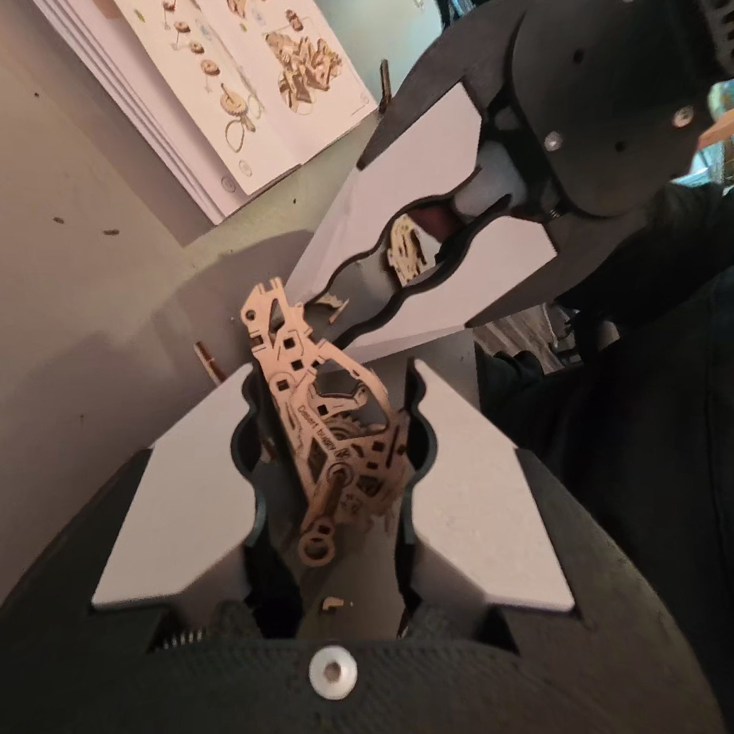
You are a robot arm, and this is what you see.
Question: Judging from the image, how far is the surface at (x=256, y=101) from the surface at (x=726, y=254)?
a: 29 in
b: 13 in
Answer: b

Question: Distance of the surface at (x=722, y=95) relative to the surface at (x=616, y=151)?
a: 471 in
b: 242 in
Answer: b

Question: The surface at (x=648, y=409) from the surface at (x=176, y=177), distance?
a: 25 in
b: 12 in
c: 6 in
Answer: b

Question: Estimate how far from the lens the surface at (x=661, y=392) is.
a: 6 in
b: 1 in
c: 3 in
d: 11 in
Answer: d

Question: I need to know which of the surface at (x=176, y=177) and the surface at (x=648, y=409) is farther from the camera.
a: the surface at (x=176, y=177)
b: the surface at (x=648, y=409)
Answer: b

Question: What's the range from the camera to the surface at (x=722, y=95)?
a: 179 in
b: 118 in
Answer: a

